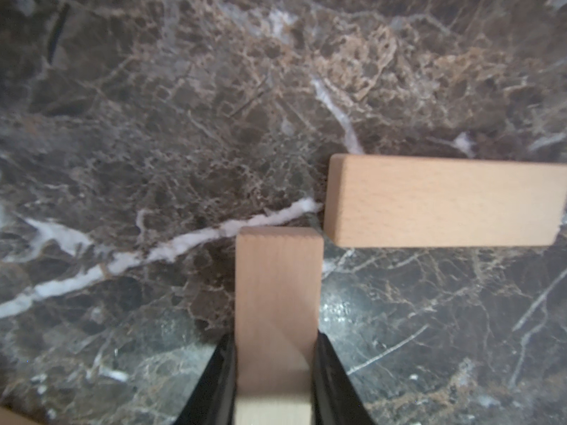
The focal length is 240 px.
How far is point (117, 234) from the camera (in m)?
0.08
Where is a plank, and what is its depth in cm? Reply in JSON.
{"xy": [398, 201], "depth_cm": 7.8}
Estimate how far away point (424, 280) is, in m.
0.10
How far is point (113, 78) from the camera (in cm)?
7.3
